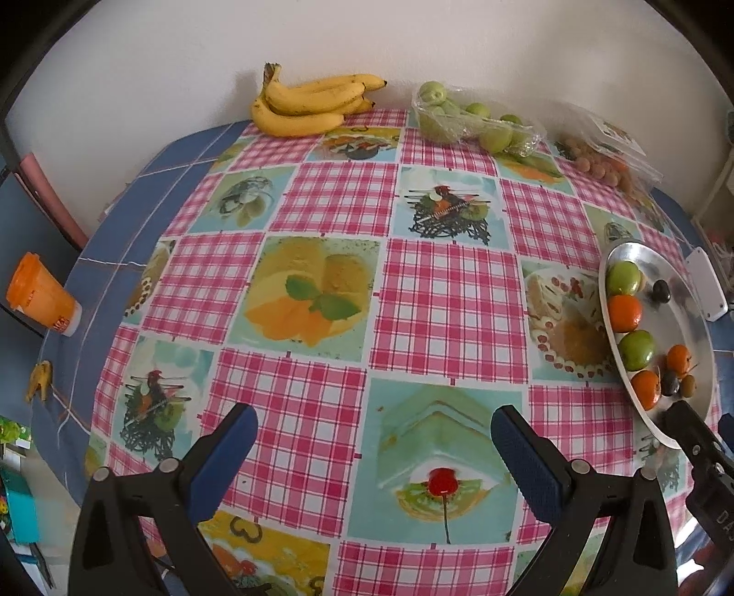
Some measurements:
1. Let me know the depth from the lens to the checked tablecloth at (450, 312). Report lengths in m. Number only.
0.221
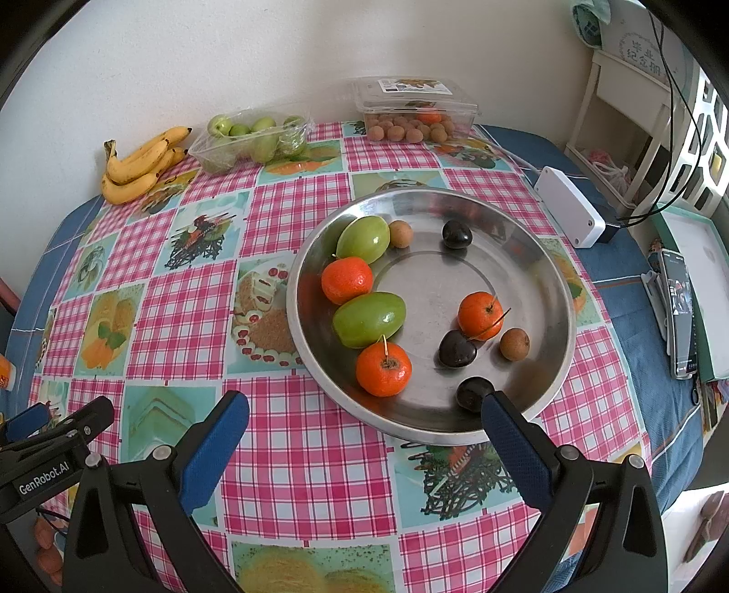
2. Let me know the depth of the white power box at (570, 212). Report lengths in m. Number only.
0.263
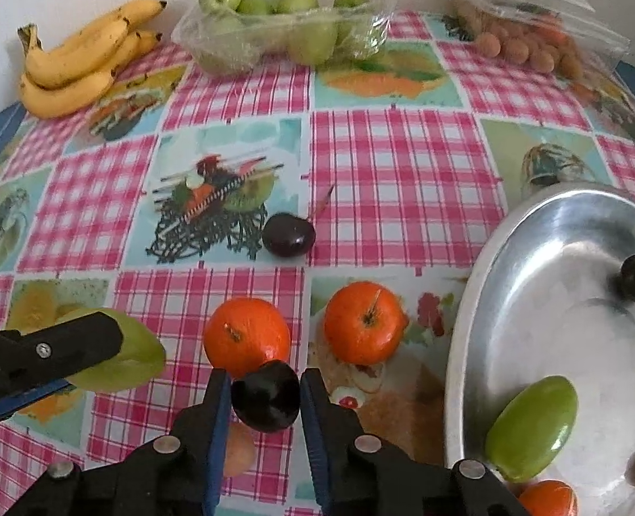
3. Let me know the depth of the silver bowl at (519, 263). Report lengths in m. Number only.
0.175
